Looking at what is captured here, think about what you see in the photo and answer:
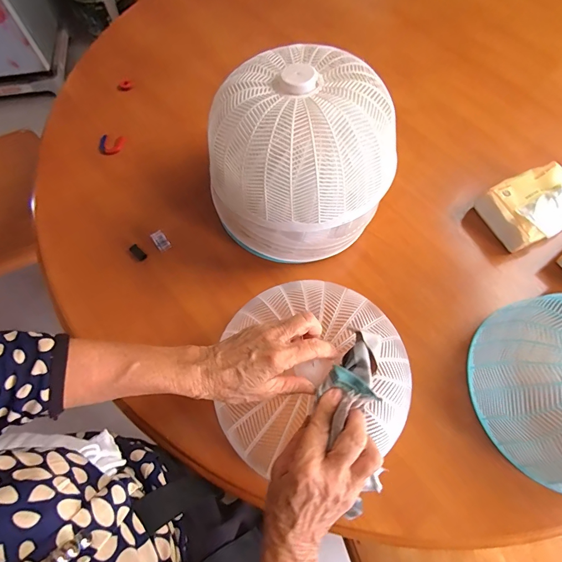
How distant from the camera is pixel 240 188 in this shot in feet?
1.45

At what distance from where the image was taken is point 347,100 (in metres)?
0.41

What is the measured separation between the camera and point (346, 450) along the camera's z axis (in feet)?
1.02

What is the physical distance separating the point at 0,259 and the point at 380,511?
3.324ft

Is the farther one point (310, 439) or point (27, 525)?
point (310, 439)

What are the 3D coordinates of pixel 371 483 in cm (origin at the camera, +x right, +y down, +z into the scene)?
(9.1, 20.4, 37.2)

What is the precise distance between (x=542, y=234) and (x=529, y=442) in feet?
0.92

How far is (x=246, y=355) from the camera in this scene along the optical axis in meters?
0.34

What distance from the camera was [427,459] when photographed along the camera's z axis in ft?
1.50

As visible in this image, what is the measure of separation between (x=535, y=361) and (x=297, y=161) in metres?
0.34

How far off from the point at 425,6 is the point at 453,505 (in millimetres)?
909

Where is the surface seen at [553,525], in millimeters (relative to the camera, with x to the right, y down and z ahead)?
(312, 280, 420)

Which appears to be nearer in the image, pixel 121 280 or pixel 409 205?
pixel 121 280

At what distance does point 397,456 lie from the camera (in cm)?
46.3

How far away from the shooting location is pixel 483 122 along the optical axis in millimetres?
708

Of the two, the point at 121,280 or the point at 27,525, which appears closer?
the point at 27,525

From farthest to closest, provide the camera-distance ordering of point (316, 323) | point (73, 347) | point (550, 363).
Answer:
point (550, 363)
point (316, 323)
point (73, 347)

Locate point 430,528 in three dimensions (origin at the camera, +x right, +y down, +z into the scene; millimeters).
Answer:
(172, 284, 421)

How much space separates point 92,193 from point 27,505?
0.49m

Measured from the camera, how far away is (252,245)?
1.716 ft

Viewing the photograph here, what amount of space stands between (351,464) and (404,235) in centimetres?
37.7

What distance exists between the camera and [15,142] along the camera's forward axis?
1027 millimetres

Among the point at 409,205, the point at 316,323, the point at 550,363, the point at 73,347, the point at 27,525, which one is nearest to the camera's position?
the point at 27,525
